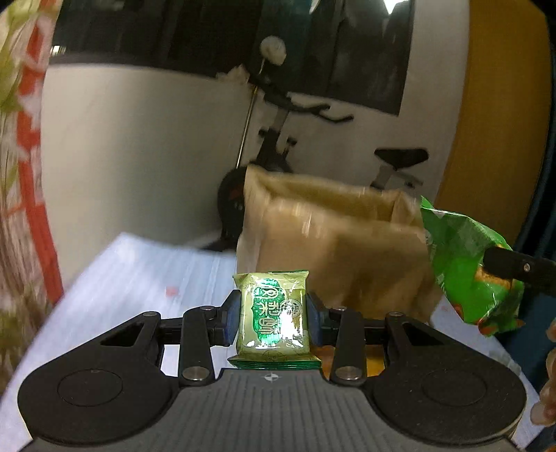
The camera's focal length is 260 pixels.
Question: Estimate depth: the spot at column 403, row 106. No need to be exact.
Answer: 108 centimeters

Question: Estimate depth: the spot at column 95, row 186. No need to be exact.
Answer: 90 centimeters

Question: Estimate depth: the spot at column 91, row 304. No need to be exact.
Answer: 35 centimeters

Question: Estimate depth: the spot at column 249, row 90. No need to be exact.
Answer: 147 centimeters

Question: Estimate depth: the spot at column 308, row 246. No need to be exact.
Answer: 25 centimeters

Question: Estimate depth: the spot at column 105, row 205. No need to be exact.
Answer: 97 centimeters

